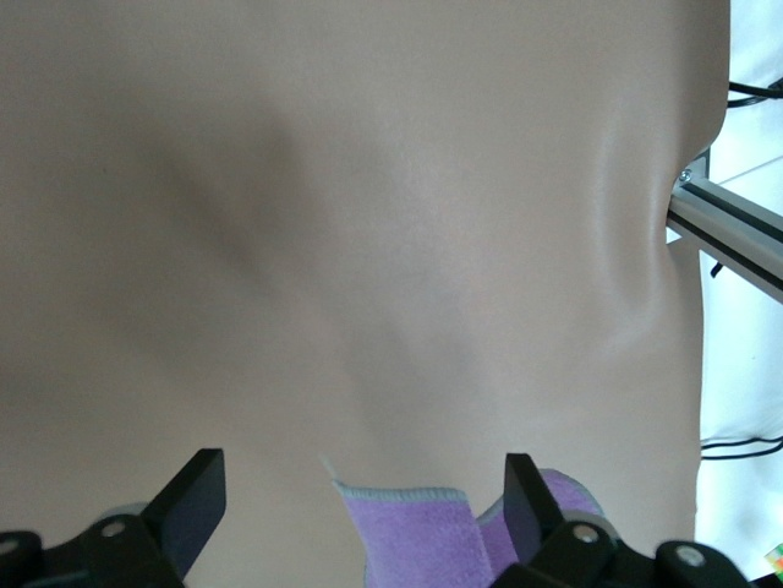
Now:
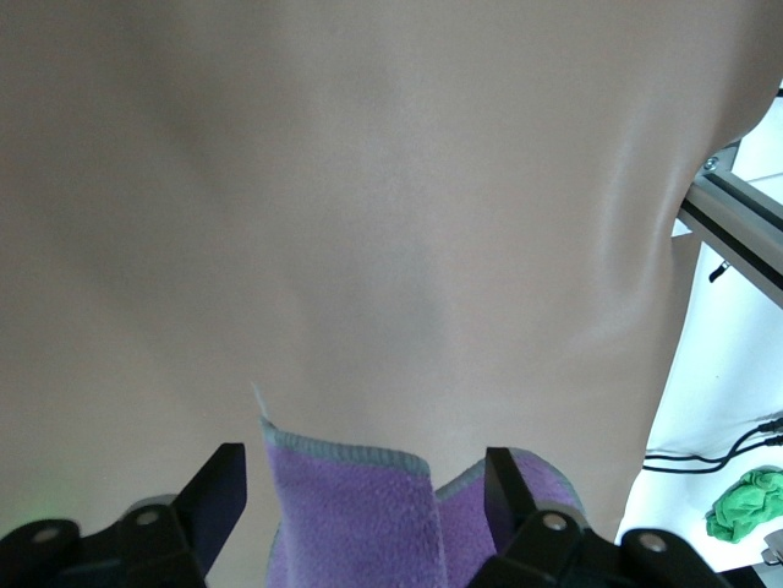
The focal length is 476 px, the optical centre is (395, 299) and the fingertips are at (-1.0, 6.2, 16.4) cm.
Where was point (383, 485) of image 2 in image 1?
[434, 513]
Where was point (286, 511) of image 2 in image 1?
[371, 545]
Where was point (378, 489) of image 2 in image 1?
[431, 517]
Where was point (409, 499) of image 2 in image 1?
[453, 520]
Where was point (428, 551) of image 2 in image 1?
[474, 554]
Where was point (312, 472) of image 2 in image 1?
[384, 513]
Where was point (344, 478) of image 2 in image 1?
[407, 513]
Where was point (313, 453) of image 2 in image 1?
[383, 499]
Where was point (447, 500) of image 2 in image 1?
[493, 518]
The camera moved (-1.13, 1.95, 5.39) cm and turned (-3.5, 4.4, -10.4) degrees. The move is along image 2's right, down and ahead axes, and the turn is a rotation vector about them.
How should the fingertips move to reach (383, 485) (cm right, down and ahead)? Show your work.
In image 1: (434, 513)
Lens distortion: small
With the camera's turn undone = (434, 513) rotated by (3.5, -4.4, 10.4) degrees = (361, 479)
Disparity in x = 361 - 383 = -22 px
Pixels from centre = 361 - 395 = -34 px
Depth = (focal length * move right - pixels from centre * move ahead) / disparity = (476 * (-1.13) - (-34) * 5.39) / (-22) = (-537.88 - (-183.26)) / (-22) = -354.62 / (-22) = 16.1 cm
Right of the camera = (x - centre x) * depth / focal length = (383 - 395) * 16.1 / 476 = -0.4 cm
Down from the camera = (y - centre y) * depth / focal length = (485 - 299) * 16.1 / 476 = 6.3 cm
Offset = (right, down, depth) - fingertips = (-0.4, 6.3, 16.1) - (-1.0, 6.2, 16.4) = (0.6, 0.1, -0.3) cm
Is that point where the fingertips would close? yes
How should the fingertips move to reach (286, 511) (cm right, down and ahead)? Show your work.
In image 1: (371, 545)
Lens distortion: small, but there's too little parallax to triangulate reliably
Depth by eye ≈ 16.5 cm
Right of the camera = (x - centre x) * depth / focal length = (286 - 395) * 16.5 / 476 = -3.8 cm
Down from the camera = (y - centre y) * depth / focal length = (511 - 299) * 16.5 / 476 = 7.3 cm
Offset = (right, down, depth) - fingertips = (-3.8, 7.3, 16.5) - (-1.0, 6.2, 16.4) = (-2.8, 1.1, 0.1) cm
Is that point where the fingertips would close? maybe
